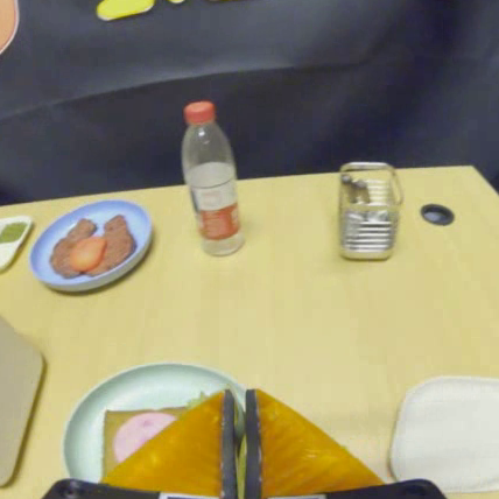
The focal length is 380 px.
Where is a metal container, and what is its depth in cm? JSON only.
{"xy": [367, 210], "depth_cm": 44.7}
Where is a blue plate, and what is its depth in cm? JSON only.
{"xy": [91, 246], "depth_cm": 51.9}
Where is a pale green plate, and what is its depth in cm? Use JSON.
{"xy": [145, 384], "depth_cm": 33.9}
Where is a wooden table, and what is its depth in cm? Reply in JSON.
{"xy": [308, 318], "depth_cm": 40.7}
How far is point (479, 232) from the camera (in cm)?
48.7
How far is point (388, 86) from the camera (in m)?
0.689
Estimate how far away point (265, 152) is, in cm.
78.3
